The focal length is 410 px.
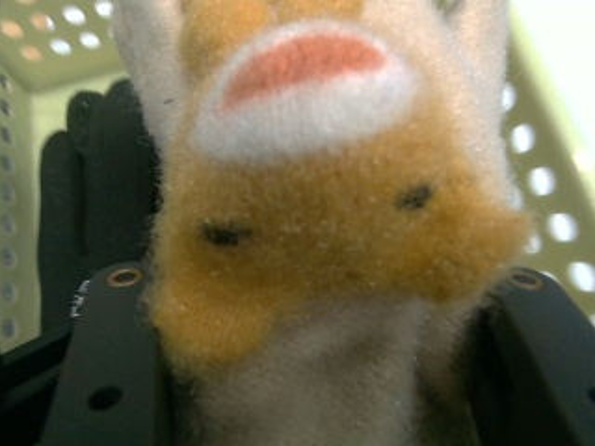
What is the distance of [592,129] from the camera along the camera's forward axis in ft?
0.689

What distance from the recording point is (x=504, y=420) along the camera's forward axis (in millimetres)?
66

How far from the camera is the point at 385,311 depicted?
65mm

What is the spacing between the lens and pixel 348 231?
5.7cm

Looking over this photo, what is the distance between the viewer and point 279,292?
0.206ft

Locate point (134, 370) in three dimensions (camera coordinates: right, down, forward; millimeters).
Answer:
(-24, 22, 59)

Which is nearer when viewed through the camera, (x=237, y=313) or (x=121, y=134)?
(x=237, y=313)

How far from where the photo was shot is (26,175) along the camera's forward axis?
192 mm

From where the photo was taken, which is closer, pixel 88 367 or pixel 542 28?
pixel 88 367

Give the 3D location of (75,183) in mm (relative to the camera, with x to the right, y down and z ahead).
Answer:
(-103, -19, 181)

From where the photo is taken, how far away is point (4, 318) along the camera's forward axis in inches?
6.16

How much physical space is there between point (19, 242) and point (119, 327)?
0.145m

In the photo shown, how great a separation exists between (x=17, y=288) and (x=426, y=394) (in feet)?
0.565

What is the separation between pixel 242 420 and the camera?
0.068m

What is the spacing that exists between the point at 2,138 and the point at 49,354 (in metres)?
0.157

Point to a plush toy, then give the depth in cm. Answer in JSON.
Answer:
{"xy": [318, 231], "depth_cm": 5.7}

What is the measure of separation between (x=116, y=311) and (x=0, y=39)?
185 millimetres

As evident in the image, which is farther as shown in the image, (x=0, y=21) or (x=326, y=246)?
(x=0, y=21)
